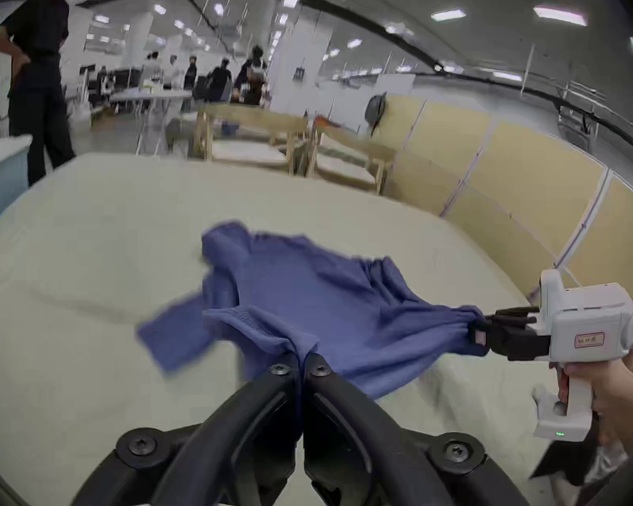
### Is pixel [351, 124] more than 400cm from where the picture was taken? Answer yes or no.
yes

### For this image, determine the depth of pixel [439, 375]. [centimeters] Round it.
33cm

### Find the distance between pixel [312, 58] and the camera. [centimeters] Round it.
466cm

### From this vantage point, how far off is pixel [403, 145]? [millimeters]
2253mm

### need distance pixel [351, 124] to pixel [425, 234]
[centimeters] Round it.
703cm

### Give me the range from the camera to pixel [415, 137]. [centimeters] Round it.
209cm

